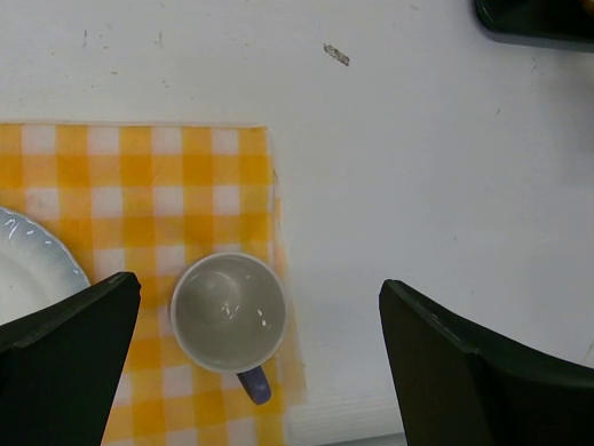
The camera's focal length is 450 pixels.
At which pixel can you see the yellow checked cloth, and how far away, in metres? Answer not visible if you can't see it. (139, 185), 0.367 m
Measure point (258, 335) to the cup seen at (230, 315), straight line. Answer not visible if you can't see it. approximately 0.052 m
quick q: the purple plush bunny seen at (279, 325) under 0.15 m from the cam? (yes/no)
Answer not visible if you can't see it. not visible
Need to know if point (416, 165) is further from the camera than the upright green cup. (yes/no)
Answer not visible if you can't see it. not visible
